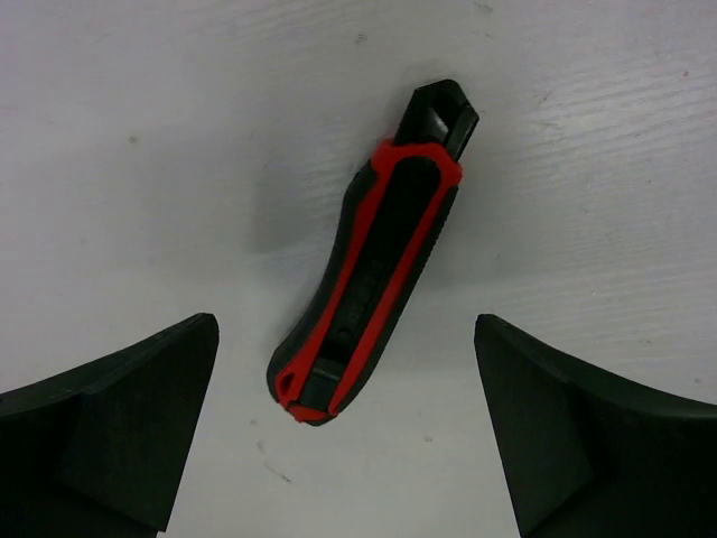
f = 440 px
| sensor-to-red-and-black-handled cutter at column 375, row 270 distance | 6 in |
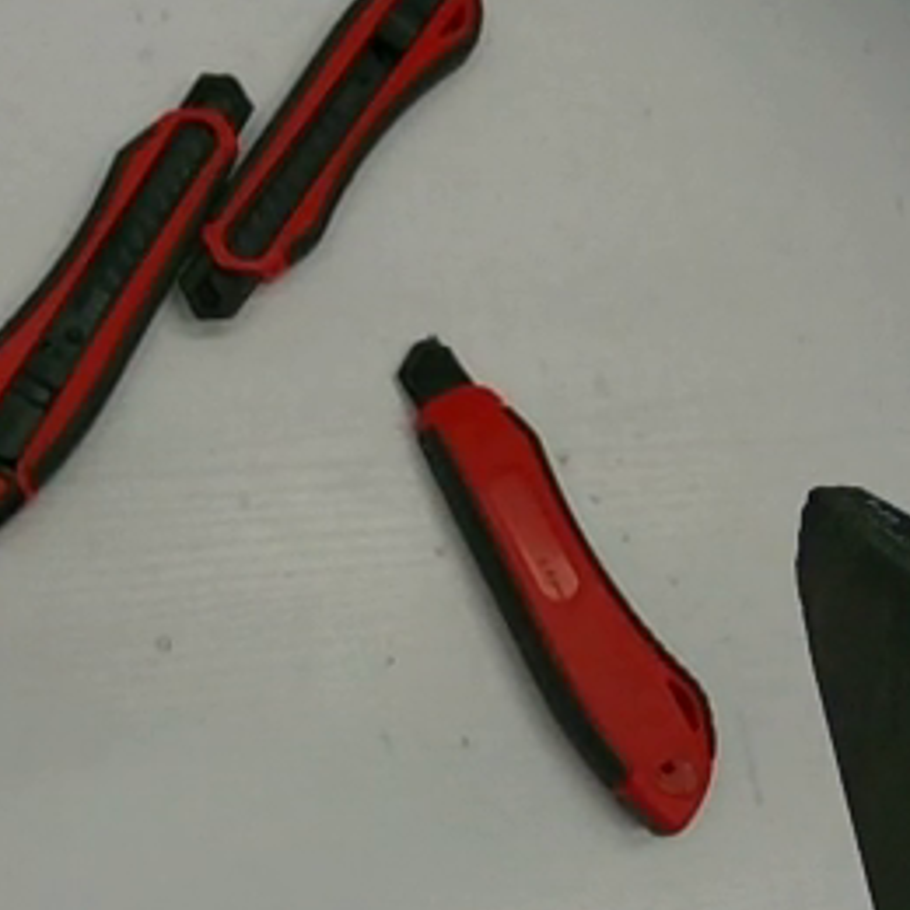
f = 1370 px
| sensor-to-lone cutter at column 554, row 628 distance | 15 in |
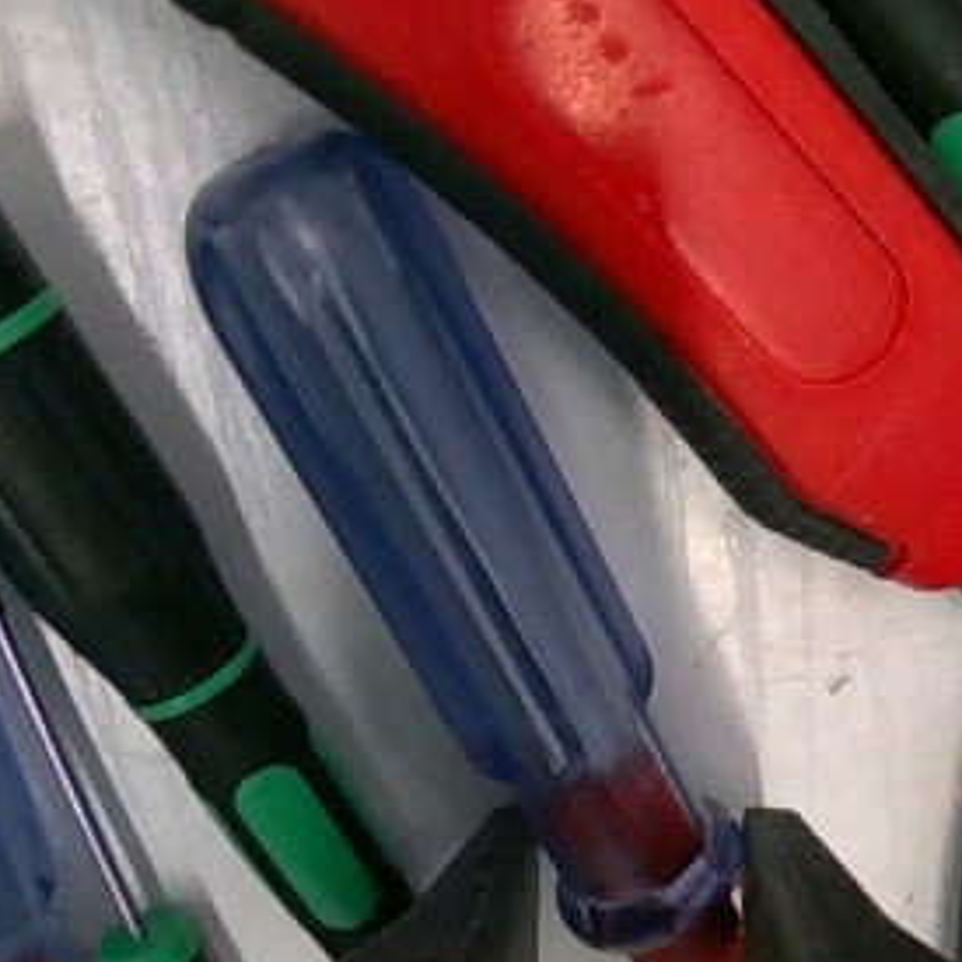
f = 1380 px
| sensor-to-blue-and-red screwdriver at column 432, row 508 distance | 5 in |
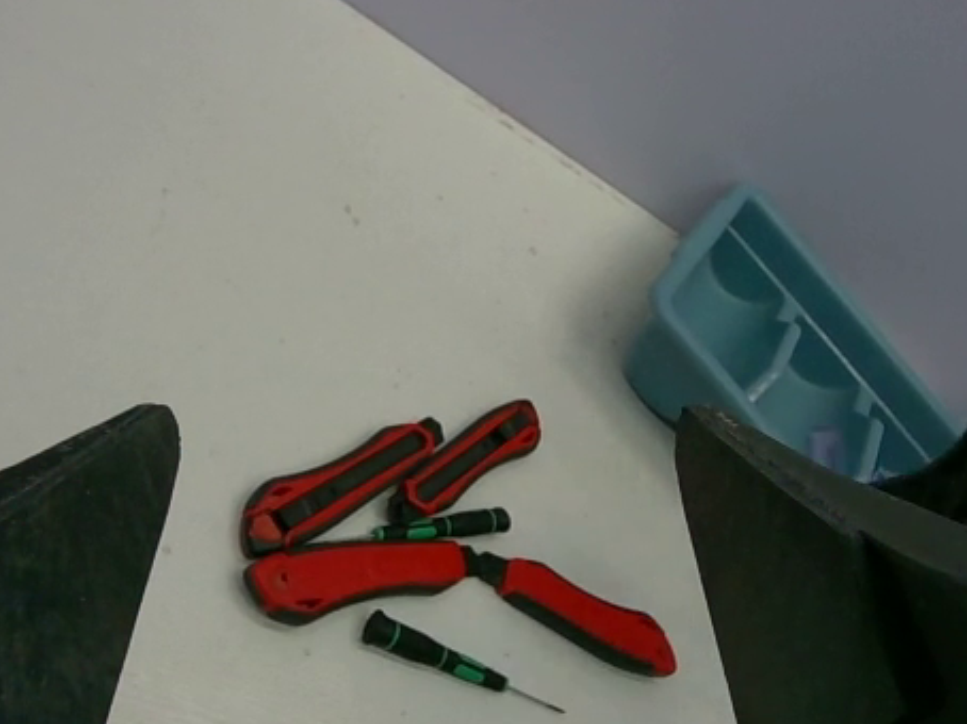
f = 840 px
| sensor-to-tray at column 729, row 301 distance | 34 in |
